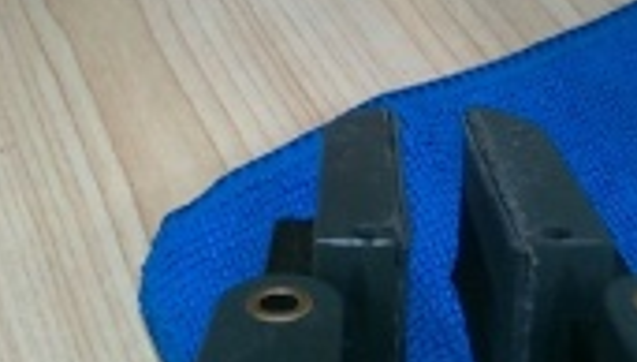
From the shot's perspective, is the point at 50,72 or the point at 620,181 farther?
the point at 50,72

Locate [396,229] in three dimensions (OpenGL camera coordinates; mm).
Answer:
(8, -5, -77)

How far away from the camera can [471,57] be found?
0.173 m

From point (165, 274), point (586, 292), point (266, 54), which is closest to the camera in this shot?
point (586, 292)

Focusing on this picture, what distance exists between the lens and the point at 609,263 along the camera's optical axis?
7.4 centimetres

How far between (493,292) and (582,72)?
0.100 metres

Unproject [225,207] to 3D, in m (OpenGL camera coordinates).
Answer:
(-0.017, -0.005, -0.156)

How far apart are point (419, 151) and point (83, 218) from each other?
0.067 meters

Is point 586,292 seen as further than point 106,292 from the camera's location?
No

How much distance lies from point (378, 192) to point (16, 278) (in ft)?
0.315

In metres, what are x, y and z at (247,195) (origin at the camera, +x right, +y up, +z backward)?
(-0.013, -0.003, -0.156)

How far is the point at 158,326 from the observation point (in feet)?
0.483

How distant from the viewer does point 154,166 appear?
165mm

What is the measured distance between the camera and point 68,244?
158 millimetres

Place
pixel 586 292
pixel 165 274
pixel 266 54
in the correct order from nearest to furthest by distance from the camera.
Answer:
pixel 586 292
pixel 165 274
pixel 266 54

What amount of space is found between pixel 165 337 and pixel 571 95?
0.306 ft

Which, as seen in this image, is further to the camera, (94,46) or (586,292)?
(94,46)

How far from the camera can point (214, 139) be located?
16.7 centimetres

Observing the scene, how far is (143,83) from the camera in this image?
6.90 inches

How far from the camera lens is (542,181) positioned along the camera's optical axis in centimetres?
8.4

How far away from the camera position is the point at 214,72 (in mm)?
176

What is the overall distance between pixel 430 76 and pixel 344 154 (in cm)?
8.3

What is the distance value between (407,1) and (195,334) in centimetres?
8.8
